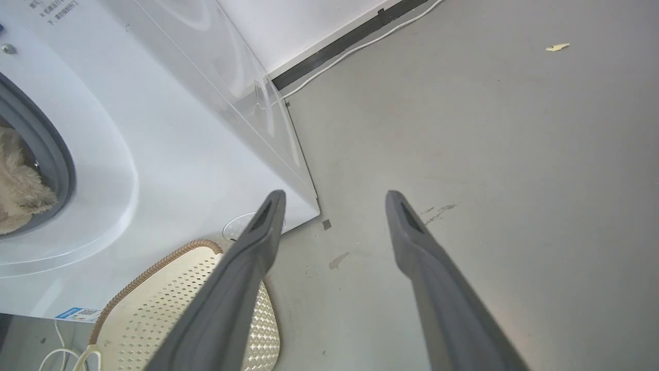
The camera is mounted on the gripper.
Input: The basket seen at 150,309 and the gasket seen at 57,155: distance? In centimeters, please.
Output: Straight line: 34.1 centimeters.
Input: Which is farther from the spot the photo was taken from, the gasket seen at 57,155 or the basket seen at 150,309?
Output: The basket, I'd say.
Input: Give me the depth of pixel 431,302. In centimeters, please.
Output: 6.7 centimeters.
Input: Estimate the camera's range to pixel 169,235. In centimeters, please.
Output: I'd say 40.5 centimeters.
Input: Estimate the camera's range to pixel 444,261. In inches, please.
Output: Looks like 2.9 inches.
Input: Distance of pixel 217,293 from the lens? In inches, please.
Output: Around 2.5 inches.
